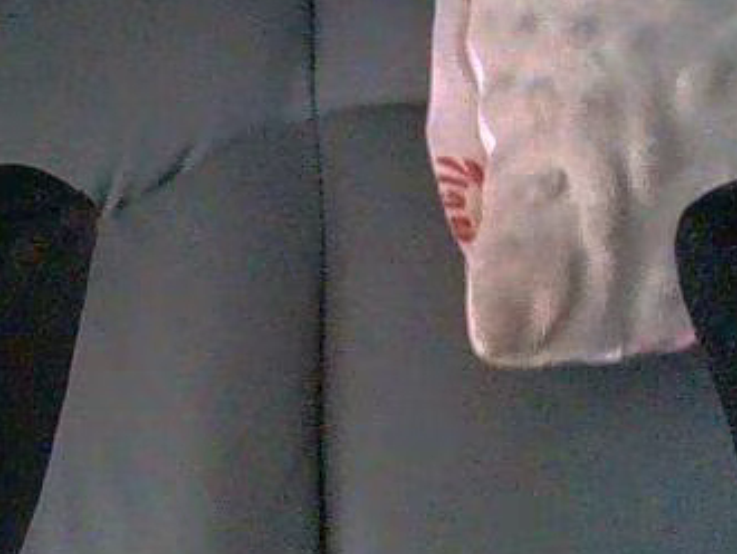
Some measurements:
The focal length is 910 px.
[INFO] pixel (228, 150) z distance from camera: 35 cm
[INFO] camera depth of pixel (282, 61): 38 cm
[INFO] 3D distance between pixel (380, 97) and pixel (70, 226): 27 cm
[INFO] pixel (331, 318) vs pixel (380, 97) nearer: Pixel (331, 318)
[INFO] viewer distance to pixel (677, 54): 20 cm
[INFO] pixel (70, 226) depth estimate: 9 cm
